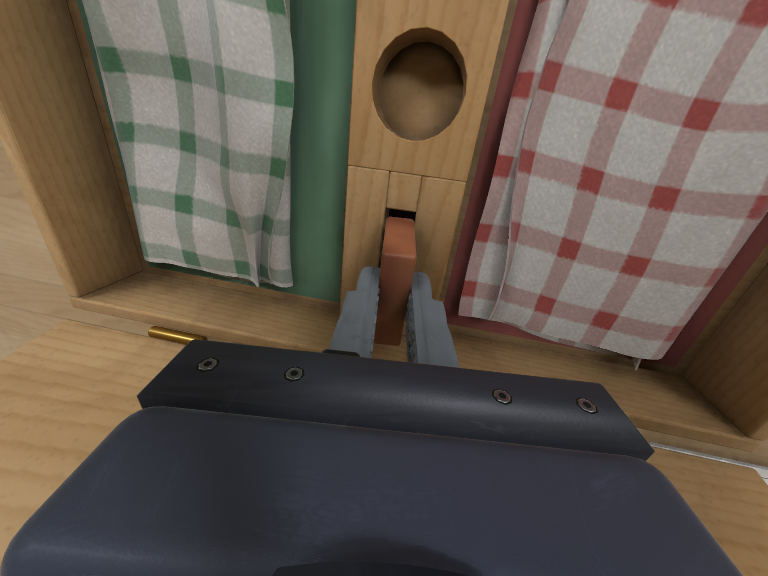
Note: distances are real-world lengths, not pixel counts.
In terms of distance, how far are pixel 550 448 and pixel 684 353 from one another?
8.85 inches

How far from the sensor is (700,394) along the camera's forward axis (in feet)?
0.633

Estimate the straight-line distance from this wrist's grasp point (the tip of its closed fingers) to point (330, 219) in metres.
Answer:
0.074

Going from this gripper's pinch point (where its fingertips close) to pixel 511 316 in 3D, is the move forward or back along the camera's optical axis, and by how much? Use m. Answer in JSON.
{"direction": "forward", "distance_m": 0.041}

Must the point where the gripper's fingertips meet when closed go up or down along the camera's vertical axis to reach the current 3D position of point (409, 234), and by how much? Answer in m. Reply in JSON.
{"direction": "up", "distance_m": 0.026}

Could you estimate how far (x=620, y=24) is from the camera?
0.135 meters

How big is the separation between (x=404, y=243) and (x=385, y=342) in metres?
0.058

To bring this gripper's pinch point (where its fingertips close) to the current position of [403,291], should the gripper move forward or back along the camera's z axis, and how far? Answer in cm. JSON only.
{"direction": "back", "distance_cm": 2.1}

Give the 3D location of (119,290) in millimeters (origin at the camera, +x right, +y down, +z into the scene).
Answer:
(-202, 2, 221)

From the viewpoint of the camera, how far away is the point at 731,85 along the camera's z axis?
0.138m

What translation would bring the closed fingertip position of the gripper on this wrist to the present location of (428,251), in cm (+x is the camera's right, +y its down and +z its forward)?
(2.2, -2.1, 1.7)

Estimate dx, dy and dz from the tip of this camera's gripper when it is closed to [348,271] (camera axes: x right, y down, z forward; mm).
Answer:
(-29, -9, 32)

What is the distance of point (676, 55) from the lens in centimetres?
13.7

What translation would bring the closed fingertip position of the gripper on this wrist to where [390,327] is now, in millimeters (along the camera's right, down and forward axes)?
(-2, 23, -7)

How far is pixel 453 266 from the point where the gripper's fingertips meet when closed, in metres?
0.059

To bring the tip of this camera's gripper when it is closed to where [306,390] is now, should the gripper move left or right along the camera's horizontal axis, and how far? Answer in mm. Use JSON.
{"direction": "left", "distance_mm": 23}

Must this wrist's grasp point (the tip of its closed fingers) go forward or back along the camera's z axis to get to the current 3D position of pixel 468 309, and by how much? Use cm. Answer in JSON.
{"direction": "forward", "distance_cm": 3.9}

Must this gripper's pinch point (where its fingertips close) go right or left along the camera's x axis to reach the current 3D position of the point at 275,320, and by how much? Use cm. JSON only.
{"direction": "left", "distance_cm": 8.4}

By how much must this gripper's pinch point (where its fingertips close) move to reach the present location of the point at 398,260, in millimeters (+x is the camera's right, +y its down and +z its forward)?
(1, -11, -31)
